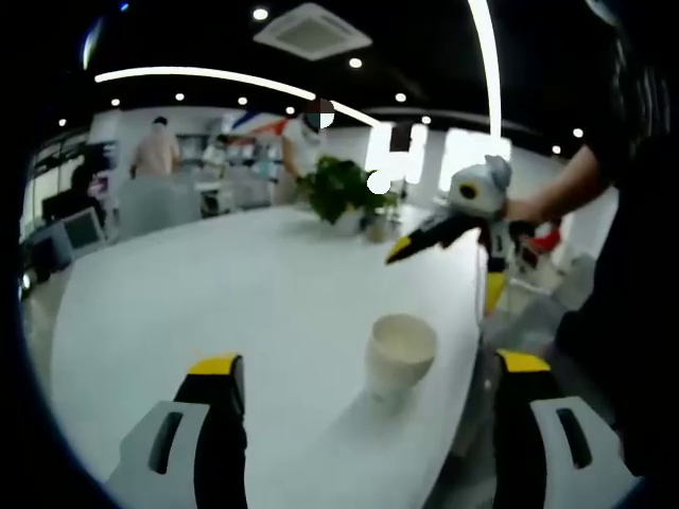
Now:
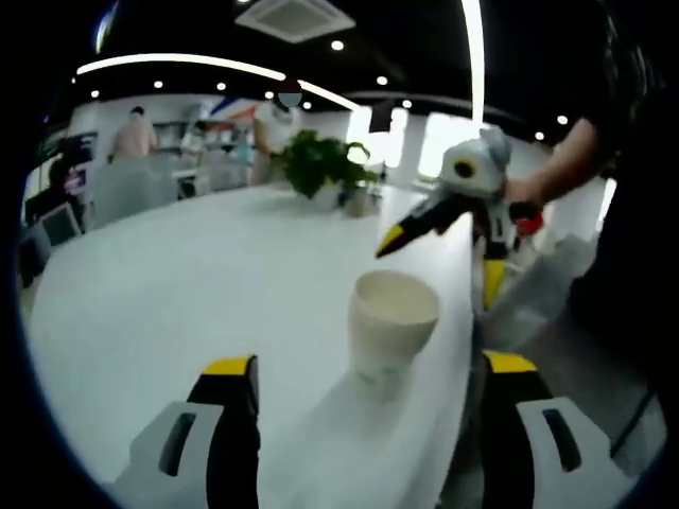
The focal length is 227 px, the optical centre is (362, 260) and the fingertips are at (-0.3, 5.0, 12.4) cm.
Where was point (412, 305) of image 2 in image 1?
[416, 345]
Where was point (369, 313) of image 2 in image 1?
[383, 352]
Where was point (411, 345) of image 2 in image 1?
[414, 376]
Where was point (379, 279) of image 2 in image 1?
[393, 321]
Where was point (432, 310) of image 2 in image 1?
[431, 349]
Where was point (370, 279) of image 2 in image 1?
[386, 323]
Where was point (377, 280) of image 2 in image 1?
[391, 322]
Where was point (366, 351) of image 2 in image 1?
[379, 378]
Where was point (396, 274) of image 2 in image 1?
[407, 317]
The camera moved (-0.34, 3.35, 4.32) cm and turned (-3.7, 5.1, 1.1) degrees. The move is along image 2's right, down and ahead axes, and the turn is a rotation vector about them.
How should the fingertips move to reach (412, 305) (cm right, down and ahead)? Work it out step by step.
Same point in image 1: (416, 345)
Lens distortion: too large to triangulate
Estimated depth ≈ 18.4 cm
Right of the camera ≈ 4.1 cm
Down from the camera ≈ 3.8 cm
Offset = (right, down, depth) − fingertips = (4.1, 3.8, 18.4) − (-0.3, 5.0, 12.4) = (4.4, -1.2, 6.0) cm
Between the fingers? no
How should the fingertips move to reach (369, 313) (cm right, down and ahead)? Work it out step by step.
Same point in image 1: (383, 352)
Lens distortion: too large to triangulate
Estimated depth ≈ 15.6 cm
Right of the camera = (x − centre x) × depth / focal length = (369 − 362) × 15.6 / 227 = 0.5 cm
Down from the camera = (y − centre y) × depth / focal length = (313 − 260) × 15.6 / 227 = 3.6 cm
Offset = (right, down, depth) − fingertips = (0.5, 3.6, 15.6) − (-0.3, 5.0, 12.4) = (0.8, -1.4, 3.2) cm
Between the fingers? no
